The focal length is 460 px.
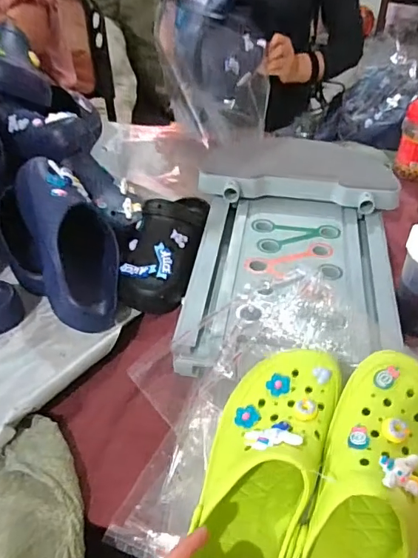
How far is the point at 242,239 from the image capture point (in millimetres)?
777

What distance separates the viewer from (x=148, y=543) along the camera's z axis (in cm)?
44.4

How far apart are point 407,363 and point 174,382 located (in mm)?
308

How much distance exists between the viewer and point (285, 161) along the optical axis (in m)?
0.905

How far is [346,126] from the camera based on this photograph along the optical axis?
124.5cm

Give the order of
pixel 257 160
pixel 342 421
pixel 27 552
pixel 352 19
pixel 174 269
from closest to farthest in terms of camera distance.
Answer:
1. pixel 342 421
2. pixel 27 552
3. pixel 174 269
4. pixel 257 160
5. pixel 352 19

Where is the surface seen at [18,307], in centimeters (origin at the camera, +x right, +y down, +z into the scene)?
(-28.3, 5.4, 74.0)

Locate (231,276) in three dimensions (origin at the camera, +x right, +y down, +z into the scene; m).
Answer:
(0.037, 0.004, 0.695)

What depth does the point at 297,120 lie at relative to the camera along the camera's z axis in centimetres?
142.0

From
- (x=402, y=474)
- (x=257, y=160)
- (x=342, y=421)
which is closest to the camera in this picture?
(x=402, y=474)

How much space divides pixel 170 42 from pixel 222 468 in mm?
1030

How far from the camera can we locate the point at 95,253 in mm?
725

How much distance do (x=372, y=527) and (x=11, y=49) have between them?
1096 millimetres

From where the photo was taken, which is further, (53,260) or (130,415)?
(53,260)

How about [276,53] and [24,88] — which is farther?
[276,53]

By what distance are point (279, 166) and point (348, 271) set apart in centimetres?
29.0

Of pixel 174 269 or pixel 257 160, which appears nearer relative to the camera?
pixel 174 269

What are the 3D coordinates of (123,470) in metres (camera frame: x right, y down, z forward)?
(-0.102, 0.230, 0.522)

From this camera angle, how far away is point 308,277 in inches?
25.93

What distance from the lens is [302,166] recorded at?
900 millimetres

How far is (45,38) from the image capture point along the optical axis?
1541mm

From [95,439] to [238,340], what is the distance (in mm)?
214

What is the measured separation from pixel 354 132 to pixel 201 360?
877 millimetres
